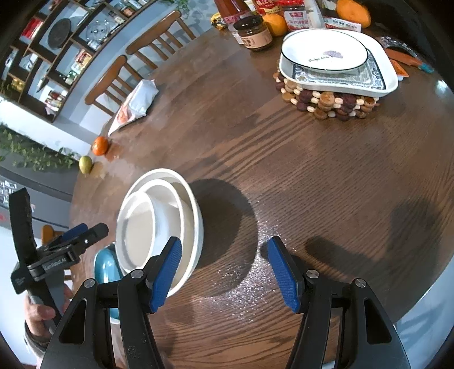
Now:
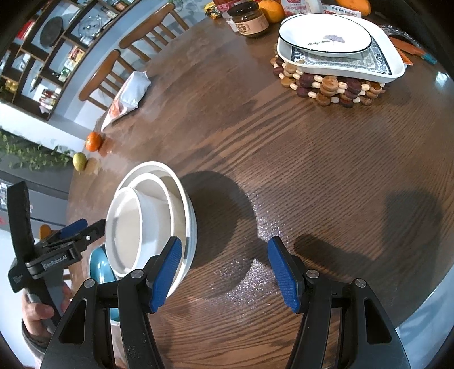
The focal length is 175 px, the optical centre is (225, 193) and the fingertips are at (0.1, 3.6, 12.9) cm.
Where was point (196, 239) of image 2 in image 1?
[203, 241]
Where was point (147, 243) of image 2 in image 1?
[158, 244]
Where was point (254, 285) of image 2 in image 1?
[255, 284]
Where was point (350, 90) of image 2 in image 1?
[346, 105]
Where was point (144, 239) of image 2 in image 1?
[155, 240]
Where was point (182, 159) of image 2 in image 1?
[189, 166]
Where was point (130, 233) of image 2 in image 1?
[141, 234]
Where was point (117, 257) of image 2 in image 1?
[127, 258]
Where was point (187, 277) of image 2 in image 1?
[192, 277]
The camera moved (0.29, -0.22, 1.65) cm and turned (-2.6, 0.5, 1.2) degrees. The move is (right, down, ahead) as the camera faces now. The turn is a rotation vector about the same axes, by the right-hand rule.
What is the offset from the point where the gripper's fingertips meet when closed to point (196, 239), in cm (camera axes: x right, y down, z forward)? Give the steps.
In image 1: (203, 241)
Lens distortion: small
With the camera's turn undone = (203, 241) rotated by (2.6, -0.5, -1.2) degrees = (203, 233)
Parallax in x = 203 - 196 = 7 px, too small to triangulate
Estimated depth ≈ 14.0 cm
Right of the camera = (x - centre x) · depth / focal length = (196 - 225) · 14.0 / 175 = -2.3 cm
Down from the camera = (y - centre y) · depth / focal length = (239 - 193) · 14.0 / 175 = 3.7 cm
From the fingertips = (right, down, depth) - fingertips = (-2.3, 3.7, 14.0) - (0.1, 3.6, 12.9) = (-2.4, 0.1, 1.1) cm
Would closing now pinch that exact spot? maybe
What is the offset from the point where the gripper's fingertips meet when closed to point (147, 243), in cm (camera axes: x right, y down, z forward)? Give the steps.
In image 1: (158, 244)
Lens distortion: too large to triangulate
Estimated depth ≈ 11.9 cm
Right of the camera ≈ -5.9 cm
Down from the camera ≈ 3.8 cm
From the fingertips = (right, down, depth) - fingertips = (-5.9, 3.8, 11.9) - (0.1, 3.6, 12.9) = (-6.0, 0.2, -1.0) cm
Would closing now pinch that exact spot? no
